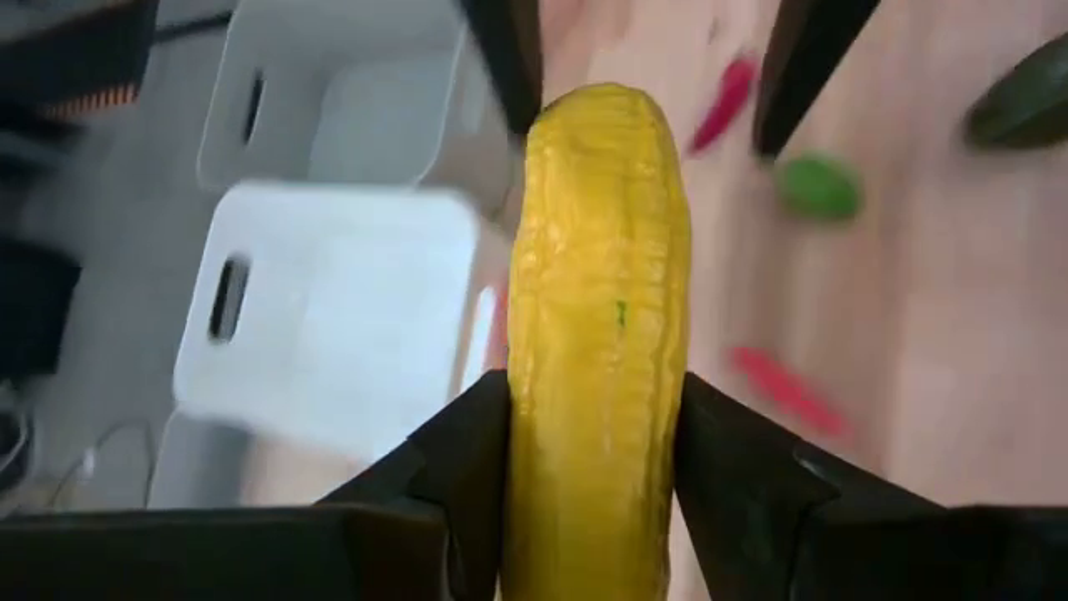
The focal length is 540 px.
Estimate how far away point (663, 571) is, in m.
0.087
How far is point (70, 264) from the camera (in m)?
2.130
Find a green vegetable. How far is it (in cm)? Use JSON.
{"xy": [818, 182], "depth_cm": 24.7}
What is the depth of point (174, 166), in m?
2.003
